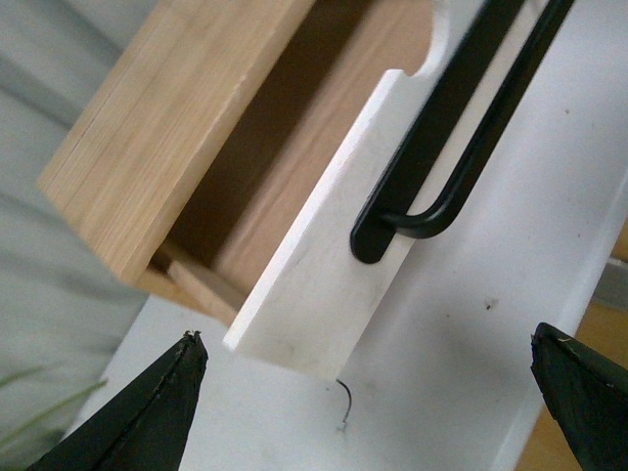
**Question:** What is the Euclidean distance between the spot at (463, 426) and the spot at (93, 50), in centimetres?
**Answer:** 52.3 cm

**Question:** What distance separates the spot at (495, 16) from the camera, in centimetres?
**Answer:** 20.5 cm

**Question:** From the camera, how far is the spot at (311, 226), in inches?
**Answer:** 6.9 in

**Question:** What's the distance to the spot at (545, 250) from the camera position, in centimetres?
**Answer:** 30.1 cm

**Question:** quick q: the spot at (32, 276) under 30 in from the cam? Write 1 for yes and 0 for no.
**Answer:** 1

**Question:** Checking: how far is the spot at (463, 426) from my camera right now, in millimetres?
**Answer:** 281 mm

